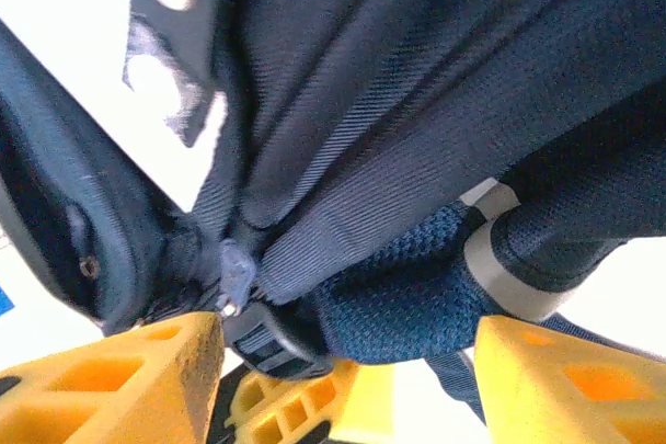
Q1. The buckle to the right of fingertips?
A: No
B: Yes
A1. A: No

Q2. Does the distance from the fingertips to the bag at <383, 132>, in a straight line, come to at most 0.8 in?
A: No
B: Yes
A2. A: No

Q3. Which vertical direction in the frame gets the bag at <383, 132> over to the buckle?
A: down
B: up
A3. A: down

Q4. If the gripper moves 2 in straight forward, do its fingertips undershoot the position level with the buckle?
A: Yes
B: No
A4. B: No

